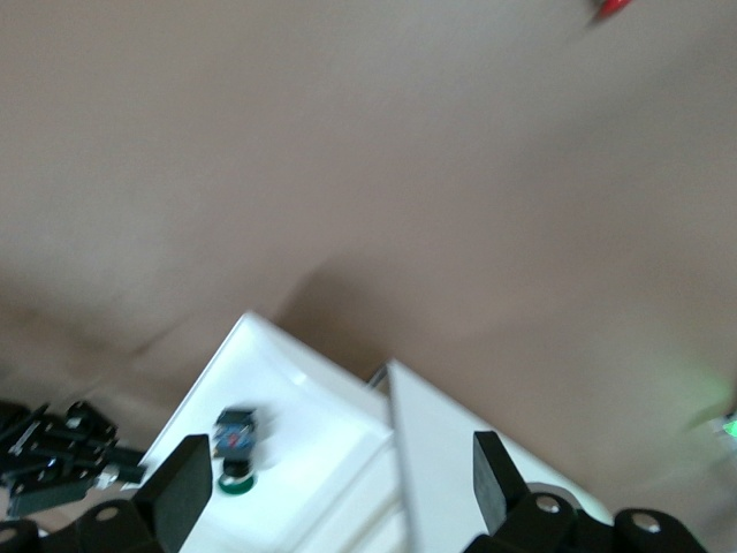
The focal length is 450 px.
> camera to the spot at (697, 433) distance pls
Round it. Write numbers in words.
fifty-seven centimetres
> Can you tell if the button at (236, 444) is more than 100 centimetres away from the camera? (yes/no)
no
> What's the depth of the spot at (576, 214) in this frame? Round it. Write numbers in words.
forty-eight centimetres
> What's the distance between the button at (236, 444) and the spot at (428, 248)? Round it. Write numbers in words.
twenty-eight centimetres
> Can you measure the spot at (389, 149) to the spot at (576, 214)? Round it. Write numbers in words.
twenty-one centimetres
